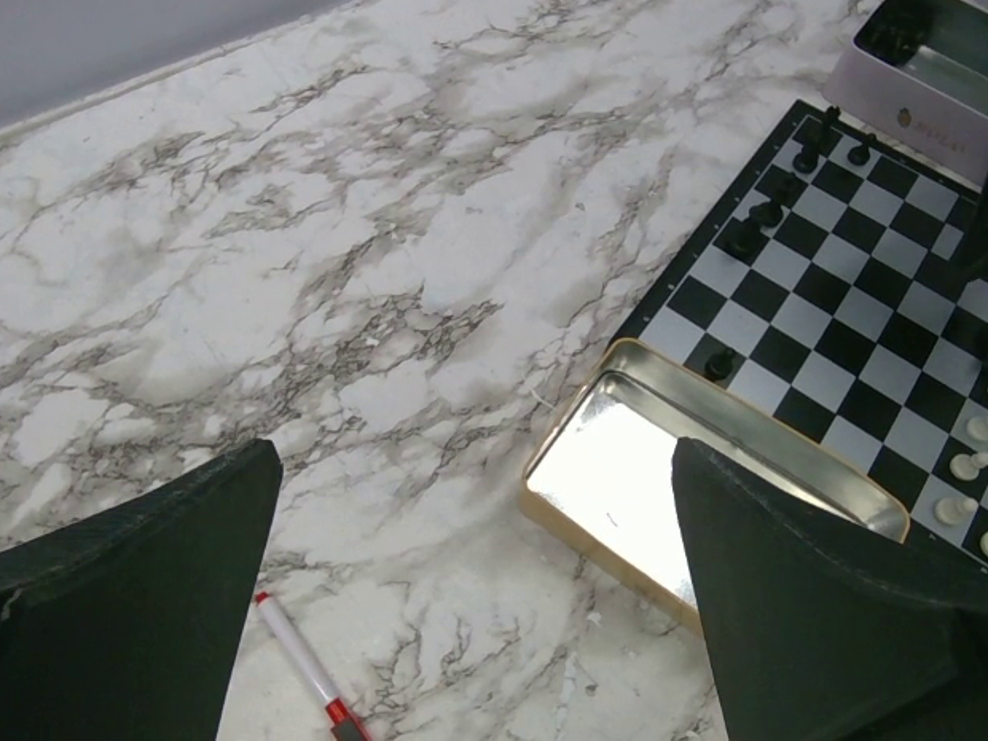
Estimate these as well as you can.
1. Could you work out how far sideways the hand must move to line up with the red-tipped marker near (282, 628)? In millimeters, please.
116 mm to the left
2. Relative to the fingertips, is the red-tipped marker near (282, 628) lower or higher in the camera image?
Lower
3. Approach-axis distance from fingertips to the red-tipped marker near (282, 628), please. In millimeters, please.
About 53 mm
